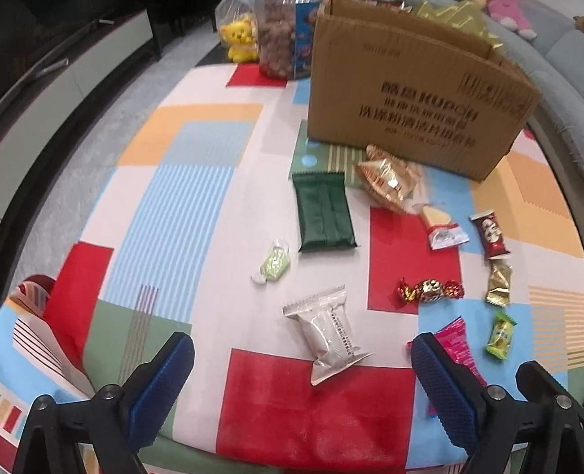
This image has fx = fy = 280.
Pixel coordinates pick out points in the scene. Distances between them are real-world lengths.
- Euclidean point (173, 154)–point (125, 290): 0.172 m
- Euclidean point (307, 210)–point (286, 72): 0.262 m
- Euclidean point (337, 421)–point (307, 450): 0.033 m
